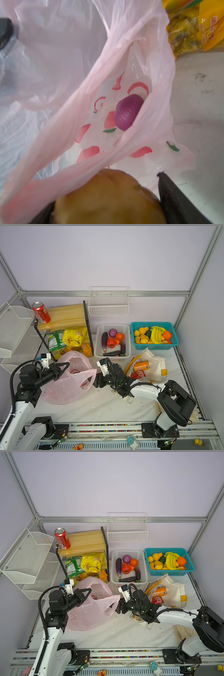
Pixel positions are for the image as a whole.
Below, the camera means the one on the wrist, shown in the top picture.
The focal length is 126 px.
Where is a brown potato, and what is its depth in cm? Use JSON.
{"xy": [108, 199], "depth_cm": 6.4}
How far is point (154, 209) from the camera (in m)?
0.070
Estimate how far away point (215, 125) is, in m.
0.192
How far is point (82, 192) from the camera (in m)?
0.065
